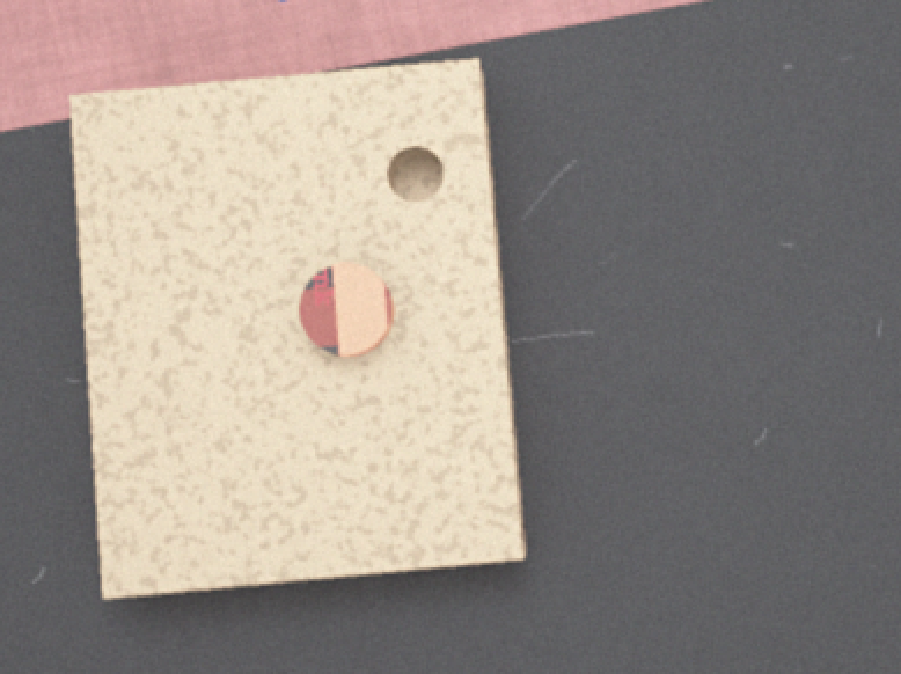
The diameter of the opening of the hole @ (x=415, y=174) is 17 millimeters.
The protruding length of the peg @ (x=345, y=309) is 7 millimeters.
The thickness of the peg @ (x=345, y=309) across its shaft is 27 millimeters.
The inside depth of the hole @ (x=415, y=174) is 15 millimeters.
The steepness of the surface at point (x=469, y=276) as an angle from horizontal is 0°.
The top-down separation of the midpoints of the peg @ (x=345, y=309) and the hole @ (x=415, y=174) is 45 millimeters.
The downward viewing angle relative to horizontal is 83°.
